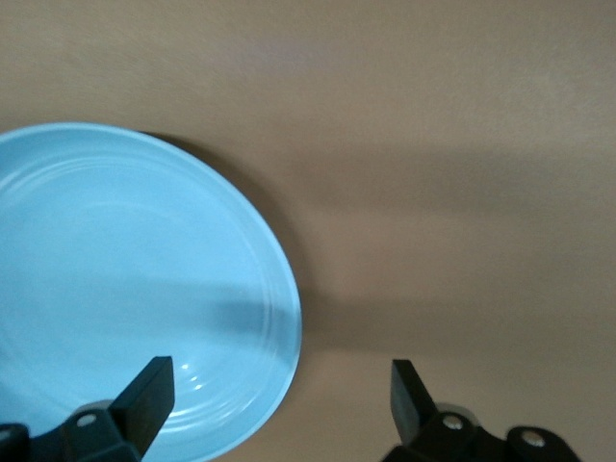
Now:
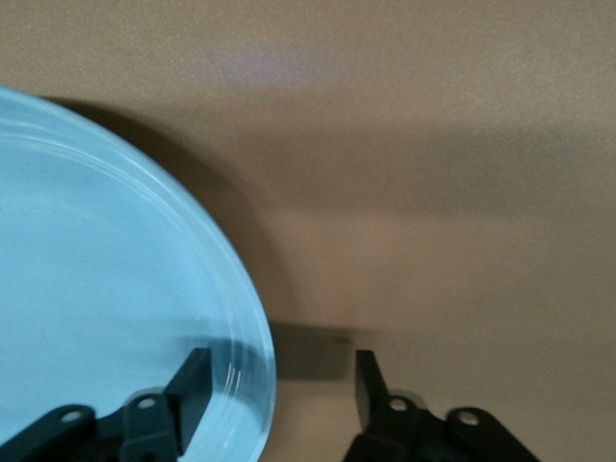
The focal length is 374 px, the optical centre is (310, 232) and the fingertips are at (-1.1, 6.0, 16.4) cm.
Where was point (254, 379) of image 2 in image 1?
[285, 335]
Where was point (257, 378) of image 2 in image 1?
[287, 334]
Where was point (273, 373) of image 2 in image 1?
[300, 329]
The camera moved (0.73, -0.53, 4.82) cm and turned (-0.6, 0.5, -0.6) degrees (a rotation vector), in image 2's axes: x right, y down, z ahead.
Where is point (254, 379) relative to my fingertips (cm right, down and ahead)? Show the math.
Same point in image 1: (285, 335)
Lens distortion: small
Corrected for the turn = (285, 335) rotated by (0.6, -0.5, 0.6) degrees = (281, 331)
Parallax in y = 331 - 379 = -48 px
Pixels from centre = 331 - 232 = 99 px
Depth = (focal length · move down - pixels from centre · move ahead) / parallax = (374 · (-0.53) - 99 · 4.82) / (-48) = (-198.22 - 477.18) / (-48) = -675.4 / (-48) = 14.1 cm
Right of the camera = (x - centre x) · depth / focal length = (254 - 310) · 14.1 / 374 = -2.1 cm
Down from the camera = (y - centre y) · depth / focal length = (379 - 232) · 14.1 / 374 = 5.5 cm
Offset = (right, down, depth) - fingertips = (-2.1, 5.5, 14.1) - (-1.1, 6.0, 16.4) = (-1.0, -0.5, -2.3) cm
Is that point where the fingertips would close? yes
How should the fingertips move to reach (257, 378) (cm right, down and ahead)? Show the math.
Same point in image 1: (287, 334)
Lens distortion: small
Corrected for the turn = (287, 334) rotated by (0.6, -0.5, 0.6) degrees = (283, 330)
Parallax in y = 330 - 378 = -48 px
Pixels from centre = 330 - 232 = 98 px
Depth = (focal length · move down - pixels from centre · move ahead) / parallax = (374 · (-0.53) - 98 · 4.82) / (-48) = (-198.22 - 472.36) / (-48) = -670.58 / (-48) = 14.0 cm
Right of the camera = (x - centre x) · depth / focal length = (257 - 310) · 14.0 / 374 = -2.0 cm
Down from the camera = (y - centre y) · depth / focal length = (378 - 232) · 14.0 / 374 = 5.5 cm
Offset = (right, down, depth) - fingertips = (-2.0, 5.5, 14.0) - (-1.1, 6.0, 16.4) = (-0.9, -0.5, -2.4) cm
Is that point where the fingertips would close? yes
